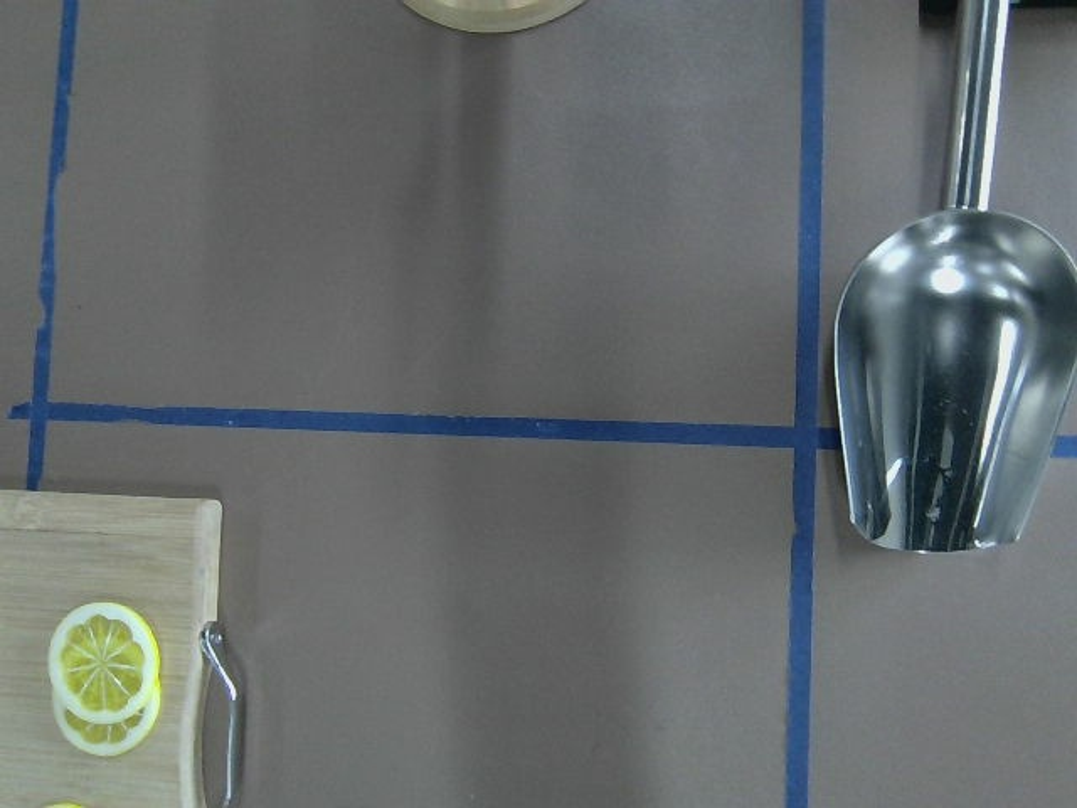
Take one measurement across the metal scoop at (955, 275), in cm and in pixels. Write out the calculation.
Physical span: about 20.7 cm
Endpoints: (955, 79), (955, 549)
Span in pixels = 549 - 79 = 470 px
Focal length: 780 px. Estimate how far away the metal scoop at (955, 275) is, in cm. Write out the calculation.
Distance = focal length * physical span / span in pixels = 780 * 20.7 / 470 = 34.4 cm
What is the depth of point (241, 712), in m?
0.400
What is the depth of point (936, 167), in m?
0.367
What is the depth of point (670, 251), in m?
0.383
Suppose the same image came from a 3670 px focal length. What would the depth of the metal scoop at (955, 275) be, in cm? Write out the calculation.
Distance = focal length * physical span / span in pixels = 3670 * 20.7 / 470 = 161.6 cm
